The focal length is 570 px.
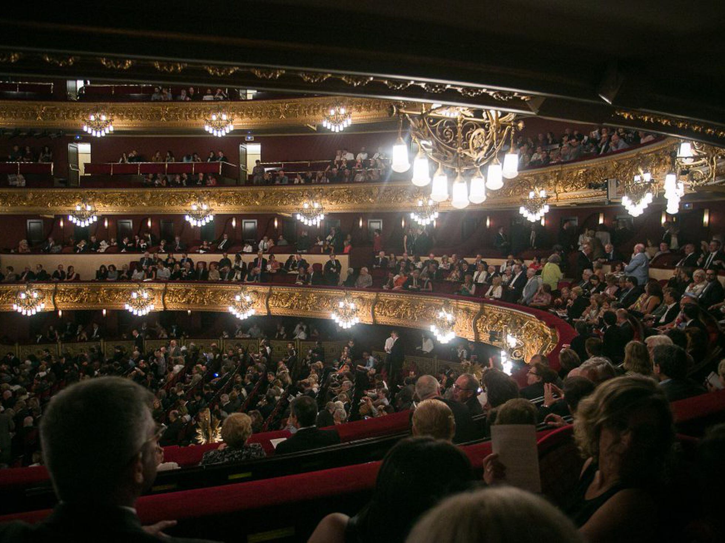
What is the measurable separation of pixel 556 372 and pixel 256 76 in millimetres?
4400

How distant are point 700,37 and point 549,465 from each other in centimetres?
258

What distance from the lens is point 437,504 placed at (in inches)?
42.3

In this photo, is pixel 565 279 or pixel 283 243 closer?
pixel 565 279

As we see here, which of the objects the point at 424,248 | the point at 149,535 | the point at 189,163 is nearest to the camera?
the point at 149,535

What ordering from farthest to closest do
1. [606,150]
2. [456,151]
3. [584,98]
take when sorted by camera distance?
1. [606,150]
2. [456,151]
3. [584,98]

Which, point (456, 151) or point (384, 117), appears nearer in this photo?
point (456, 151)

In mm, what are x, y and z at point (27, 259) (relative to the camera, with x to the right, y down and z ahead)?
(-15030, -539, 25562)

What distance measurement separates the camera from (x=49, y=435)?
1.45 m

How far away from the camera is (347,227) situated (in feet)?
83.5

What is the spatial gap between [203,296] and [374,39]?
72.1 feet

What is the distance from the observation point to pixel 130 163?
25906 mm

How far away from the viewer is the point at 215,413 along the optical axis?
1242 cm

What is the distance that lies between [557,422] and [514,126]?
3.83 m

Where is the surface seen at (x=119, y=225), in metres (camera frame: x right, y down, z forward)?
(-11.48, -2.16, 26.92)

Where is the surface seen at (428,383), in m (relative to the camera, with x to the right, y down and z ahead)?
(0.52, 0.89, 4.50)

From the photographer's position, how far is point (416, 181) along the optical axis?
6.55 meters

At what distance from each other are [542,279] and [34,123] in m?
22.8

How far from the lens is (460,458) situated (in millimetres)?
1680

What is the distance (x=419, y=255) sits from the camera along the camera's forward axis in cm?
2145

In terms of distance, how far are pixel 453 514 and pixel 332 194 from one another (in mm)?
22939

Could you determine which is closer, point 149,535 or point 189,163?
point 149,535

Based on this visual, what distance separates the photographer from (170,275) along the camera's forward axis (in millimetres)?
24016
